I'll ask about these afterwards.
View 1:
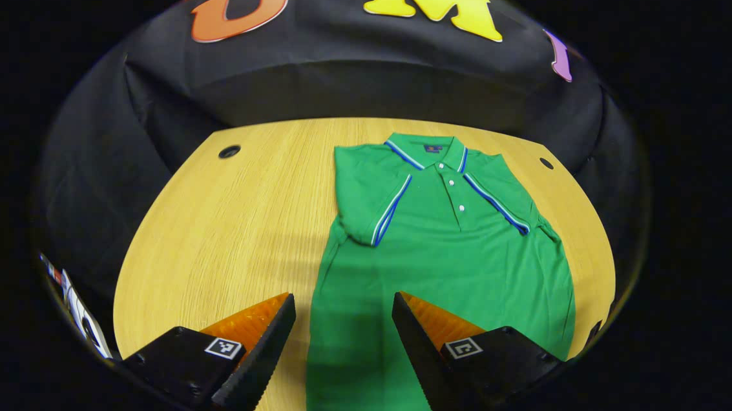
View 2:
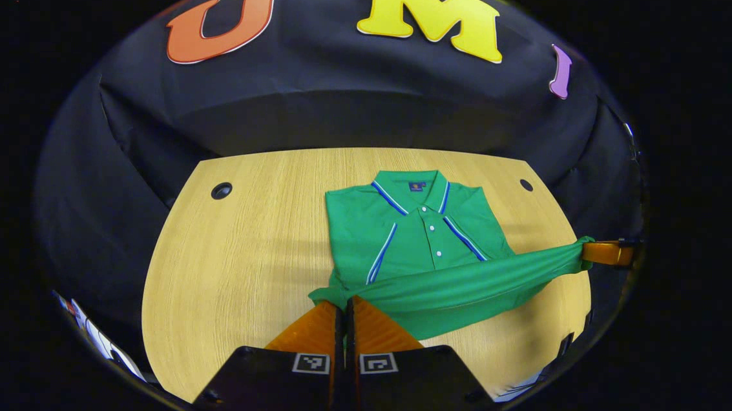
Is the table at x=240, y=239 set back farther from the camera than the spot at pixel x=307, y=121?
no
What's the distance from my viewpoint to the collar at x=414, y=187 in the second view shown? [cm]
about 45.0 cm
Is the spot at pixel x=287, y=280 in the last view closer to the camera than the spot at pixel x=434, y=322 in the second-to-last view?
no
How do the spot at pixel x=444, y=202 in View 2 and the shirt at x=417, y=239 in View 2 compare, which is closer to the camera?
the shirt at x=417, y=239 in View 2
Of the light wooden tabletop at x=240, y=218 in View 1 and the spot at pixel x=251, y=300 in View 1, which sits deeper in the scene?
the light wooden tabletop at x=240, y=218 in View 1
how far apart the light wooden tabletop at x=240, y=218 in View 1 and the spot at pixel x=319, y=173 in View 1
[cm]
about 14.5 cm
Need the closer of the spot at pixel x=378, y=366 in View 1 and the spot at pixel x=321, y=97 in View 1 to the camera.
the spot at pixel x=378, y=366 in View 1
